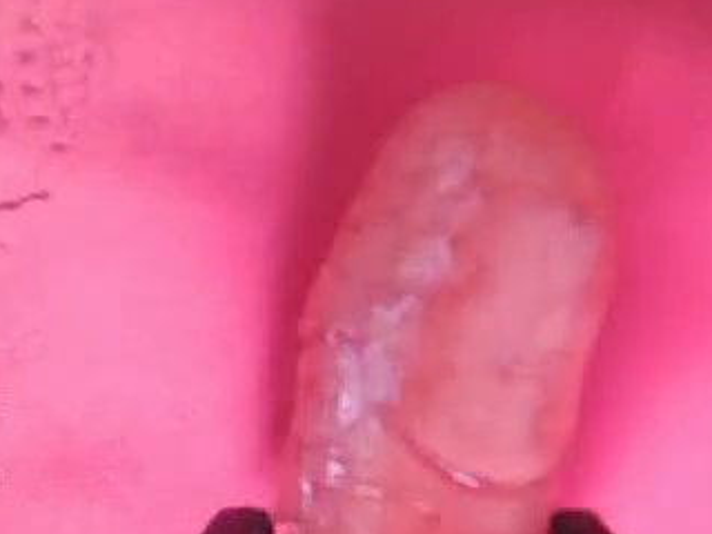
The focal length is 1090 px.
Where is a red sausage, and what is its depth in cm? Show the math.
Location: (457, 301)
Endpoints: (289, 459), (553, 493)
Size in pixels = √((553 − 289)² + (493 − 459)²) = 266 px
Physical size ≈ 2.5 cm
Distance from the camera = focal length × physical size / size in pixels = 1090 × 2.5 / 266 = 10.2 cm
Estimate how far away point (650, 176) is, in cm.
12.7
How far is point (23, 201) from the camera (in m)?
0.124
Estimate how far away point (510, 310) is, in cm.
9.9
